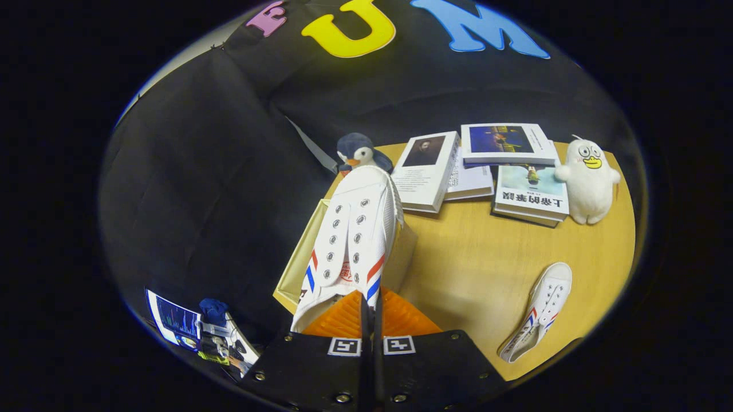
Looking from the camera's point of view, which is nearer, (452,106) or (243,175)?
(452,106)

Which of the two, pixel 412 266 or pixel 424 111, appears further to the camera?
pixel 424 111

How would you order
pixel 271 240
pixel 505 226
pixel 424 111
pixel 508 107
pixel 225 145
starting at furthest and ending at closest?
pixel 271 240, pixel 225 145, pixel 424 111, pixel 508 107, pixel 505 226

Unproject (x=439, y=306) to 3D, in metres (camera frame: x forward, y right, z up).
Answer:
(0.327, 0.138, -0.222)

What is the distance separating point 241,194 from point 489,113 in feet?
3.980

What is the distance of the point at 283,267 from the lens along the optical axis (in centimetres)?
103.2

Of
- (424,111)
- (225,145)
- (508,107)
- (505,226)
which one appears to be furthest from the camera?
(225,145)

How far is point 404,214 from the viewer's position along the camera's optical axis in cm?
51.4

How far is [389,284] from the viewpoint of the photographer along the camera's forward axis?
347mm

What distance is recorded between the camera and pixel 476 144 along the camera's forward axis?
39.4 cm

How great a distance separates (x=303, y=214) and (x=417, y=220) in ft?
2.846

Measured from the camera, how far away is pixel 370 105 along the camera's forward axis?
682mm

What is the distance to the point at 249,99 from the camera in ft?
2.328

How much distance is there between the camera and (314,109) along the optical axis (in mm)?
798

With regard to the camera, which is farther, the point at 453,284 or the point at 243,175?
the point at 243,175

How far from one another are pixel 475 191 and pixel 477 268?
0.195 meters

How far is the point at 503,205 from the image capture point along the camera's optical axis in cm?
31.5

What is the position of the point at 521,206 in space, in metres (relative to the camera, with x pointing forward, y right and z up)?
(0.283, 0.292, 0.015)

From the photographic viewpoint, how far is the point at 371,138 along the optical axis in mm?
869

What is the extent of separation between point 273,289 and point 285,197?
66.5 centimetres

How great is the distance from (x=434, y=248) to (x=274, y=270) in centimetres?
97.9

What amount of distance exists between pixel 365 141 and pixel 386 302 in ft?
1.564

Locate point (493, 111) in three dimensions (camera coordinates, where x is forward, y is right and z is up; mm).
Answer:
(463, 428, 414)
